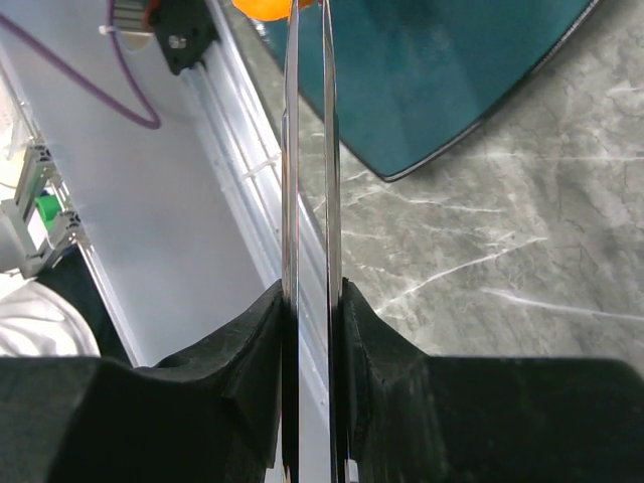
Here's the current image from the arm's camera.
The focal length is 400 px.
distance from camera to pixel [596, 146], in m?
around 0.179 m
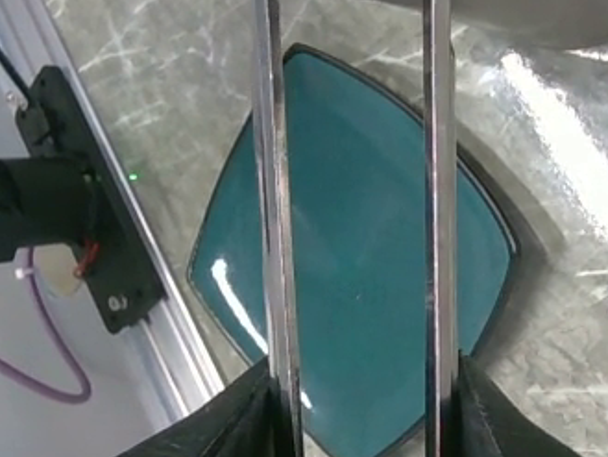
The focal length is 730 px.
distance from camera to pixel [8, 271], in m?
around 0.666 m
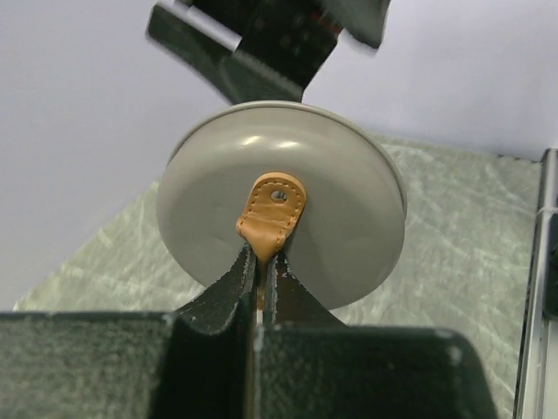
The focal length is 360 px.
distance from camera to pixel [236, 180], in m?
around 0.127 m
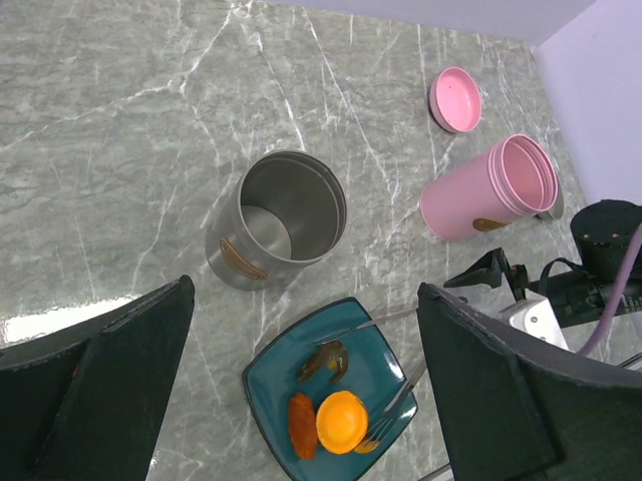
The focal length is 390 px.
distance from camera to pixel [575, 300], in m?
around 0.399 m
